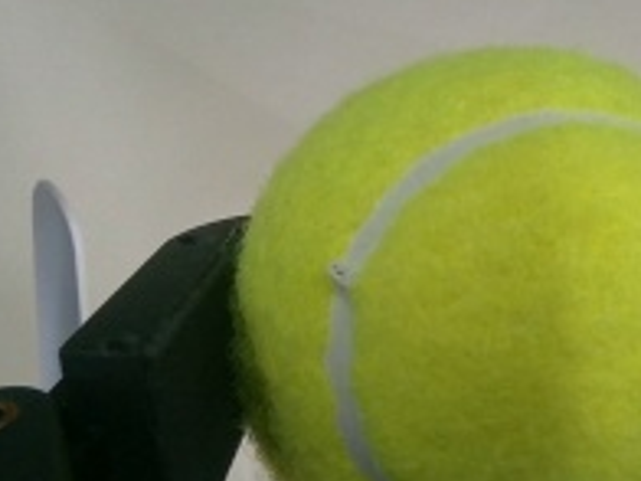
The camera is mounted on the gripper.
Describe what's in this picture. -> A fuzzy yellow-green tennis ball with a pale seam fills the right side, up against a dark angular gripper part, with a thin pale upright piece at the left and a plain light background.
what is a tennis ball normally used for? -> It's hit back and forth with rackets in a game of tennis.
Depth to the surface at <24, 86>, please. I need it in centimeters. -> 19.2cm
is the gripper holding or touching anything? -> It looks to be touching a tennis ball, though the view doesn't show whether it's gripped.
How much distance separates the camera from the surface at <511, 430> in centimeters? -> 6.8cm
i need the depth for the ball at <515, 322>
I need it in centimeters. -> 6.7cm
